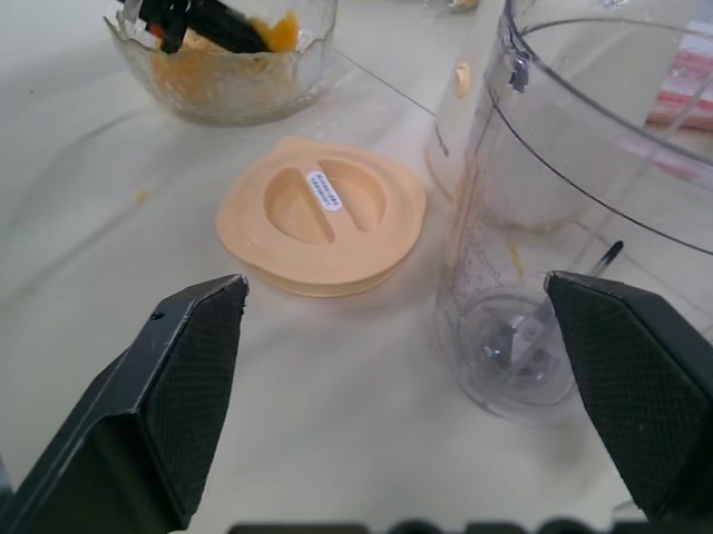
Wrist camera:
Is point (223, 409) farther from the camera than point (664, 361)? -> Yes.
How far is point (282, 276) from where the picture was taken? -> Somewhere near 26.1 cm.
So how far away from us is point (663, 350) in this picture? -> Somewhere near 6.5 cm.
